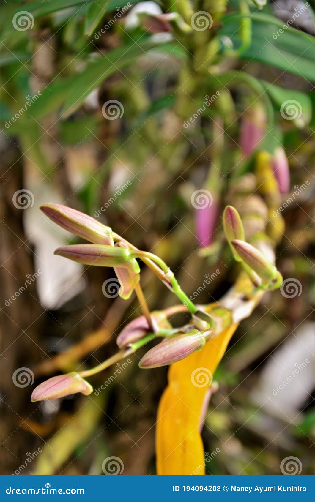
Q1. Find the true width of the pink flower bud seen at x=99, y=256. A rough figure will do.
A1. 8 mm

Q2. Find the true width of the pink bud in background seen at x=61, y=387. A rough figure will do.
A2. 9 mm

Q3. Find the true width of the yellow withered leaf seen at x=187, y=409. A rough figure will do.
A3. 18 mm

